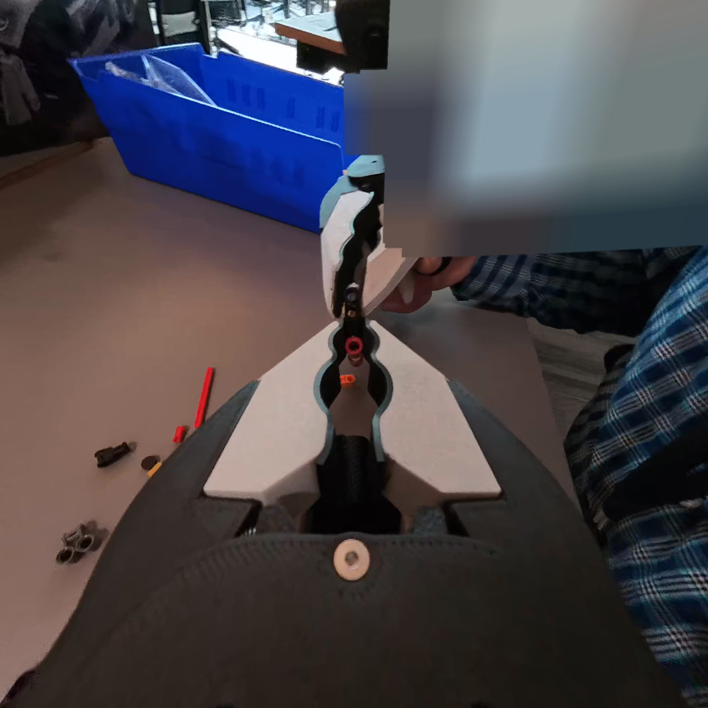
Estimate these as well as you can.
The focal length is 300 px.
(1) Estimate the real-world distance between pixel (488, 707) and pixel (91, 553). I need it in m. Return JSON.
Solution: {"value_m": 0.200}
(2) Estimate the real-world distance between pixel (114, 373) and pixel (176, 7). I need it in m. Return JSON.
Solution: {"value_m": 2.455}
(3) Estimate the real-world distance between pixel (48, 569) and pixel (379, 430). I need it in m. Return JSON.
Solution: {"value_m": 0.192}
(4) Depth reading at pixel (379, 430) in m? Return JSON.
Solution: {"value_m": 0.077}
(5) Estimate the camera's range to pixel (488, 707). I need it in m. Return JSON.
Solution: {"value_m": 0.036}
